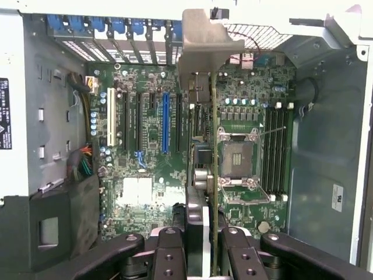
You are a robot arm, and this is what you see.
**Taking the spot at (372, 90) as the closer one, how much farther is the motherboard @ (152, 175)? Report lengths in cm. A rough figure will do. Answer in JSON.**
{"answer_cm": 14}

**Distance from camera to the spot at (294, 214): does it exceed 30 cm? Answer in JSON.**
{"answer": true}

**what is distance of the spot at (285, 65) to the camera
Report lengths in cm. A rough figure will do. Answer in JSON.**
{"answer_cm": 36}

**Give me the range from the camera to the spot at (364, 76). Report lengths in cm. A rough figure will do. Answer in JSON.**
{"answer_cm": 23}

